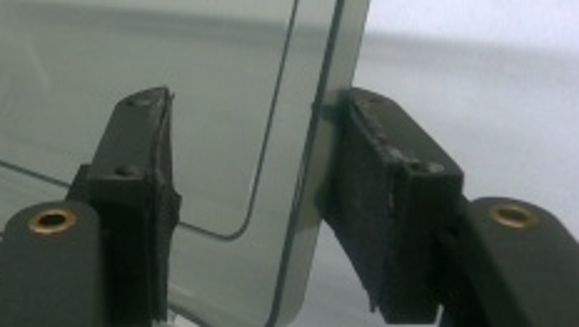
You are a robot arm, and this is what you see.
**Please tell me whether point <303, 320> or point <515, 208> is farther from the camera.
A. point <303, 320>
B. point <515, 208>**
A.

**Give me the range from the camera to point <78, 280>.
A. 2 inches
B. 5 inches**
A.

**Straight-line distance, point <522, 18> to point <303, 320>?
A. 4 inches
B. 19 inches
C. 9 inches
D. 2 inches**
A.

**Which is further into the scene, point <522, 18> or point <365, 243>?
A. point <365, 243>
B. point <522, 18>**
B.

